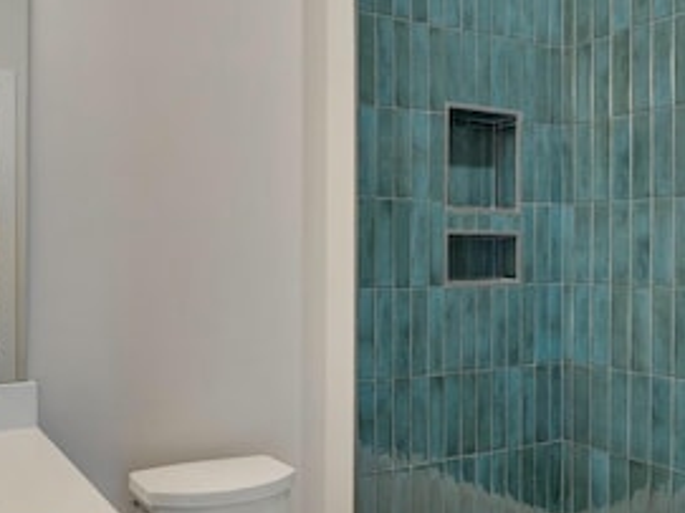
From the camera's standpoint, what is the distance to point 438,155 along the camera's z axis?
2.15 m

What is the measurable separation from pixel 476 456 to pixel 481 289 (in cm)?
48

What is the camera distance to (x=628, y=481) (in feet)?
7.42

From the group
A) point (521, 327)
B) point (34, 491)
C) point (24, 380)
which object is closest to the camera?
point (34, 491)

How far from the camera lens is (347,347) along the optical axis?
6.42ft

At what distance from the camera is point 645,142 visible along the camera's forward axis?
223 cm

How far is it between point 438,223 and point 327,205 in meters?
0.38

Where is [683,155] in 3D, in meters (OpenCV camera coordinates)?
(0.87, -0.26, 2.14)

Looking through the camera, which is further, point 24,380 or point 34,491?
point 24,380

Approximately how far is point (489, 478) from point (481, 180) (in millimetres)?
877

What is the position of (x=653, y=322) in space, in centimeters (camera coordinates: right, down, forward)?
(82, 18, 222)

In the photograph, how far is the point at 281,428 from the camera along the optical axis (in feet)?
6.42

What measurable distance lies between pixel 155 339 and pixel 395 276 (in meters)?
0.69

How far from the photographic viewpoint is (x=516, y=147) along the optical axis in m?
2.35

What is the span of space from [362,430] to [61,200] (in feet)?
3.25

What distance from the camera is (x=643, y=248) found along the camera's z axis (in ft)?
7.33

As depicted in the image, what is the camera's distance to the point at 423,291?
6.98 ft

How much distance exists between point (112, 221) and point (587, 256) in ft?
4.70

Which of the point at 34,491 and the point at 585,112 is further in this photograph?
the point at 585,112

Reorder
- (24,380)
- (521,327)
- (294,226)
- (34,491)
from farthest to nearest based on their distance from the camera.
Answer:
1. (521,327)
2. (294,226)
3. (24,380)
4. (34,491)

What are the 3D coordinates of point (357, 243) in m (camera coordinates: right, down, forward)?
(0.03, -0.03, 1.98)

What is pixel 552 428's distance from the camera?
95.2 inches

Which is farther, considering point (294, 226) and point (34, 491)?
point (294, 226)
